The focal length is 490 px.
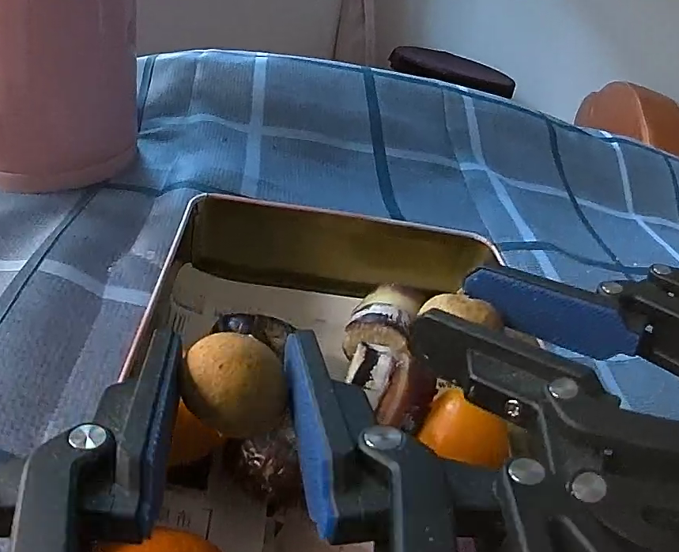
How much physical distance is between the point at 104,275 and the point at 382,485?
180 millimetres

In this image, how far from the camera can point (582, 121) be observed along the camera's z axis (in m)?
1.918

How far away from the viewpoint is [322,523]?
7.5 centimetres

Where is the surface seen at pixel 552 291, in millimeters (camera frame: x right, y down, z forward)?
(63, 6, 134)

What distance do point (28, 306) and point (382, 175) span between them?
274 millimetres

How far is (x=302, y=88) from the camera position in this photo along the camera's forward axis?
15.71 inches

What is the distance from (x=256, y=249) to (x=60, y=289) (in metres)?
0.095

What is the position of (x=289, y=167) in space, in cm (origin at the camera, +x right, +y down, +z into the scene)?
(-3.5, -7.9, 34.7)

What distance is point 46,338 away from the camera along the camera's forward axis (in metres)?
0.167

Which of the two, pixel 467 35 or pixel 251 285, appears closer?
pixel 251 285

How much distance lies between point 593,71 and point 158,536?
269.0 centimetres

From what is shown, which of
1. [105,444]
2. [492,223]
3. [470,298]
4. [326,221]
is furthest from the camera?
[492,223]

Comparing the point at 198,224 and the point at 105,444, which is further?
the point at 198,224

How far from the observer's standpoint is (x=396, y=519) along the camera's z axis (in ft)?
0.219

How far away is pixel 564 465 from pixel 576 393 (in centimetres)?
1.8

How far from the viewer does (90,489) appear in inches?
2.61

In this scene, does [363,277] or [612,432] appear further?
[363,277]

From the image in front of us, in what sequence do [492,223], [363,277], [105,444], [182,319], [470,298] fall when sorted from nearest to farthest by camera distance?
[105,444], [470,298], [182,319], [363,277], [492,223]

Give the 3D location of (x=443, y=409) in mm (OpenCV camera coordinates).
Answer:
(37, 46, 161)

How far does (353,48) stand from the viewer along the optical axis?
232.2cm

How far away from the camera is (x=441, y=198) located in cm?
36.9

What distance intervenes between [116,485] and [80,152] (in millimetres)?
260

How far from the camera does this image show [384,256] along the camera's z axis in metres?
0.239
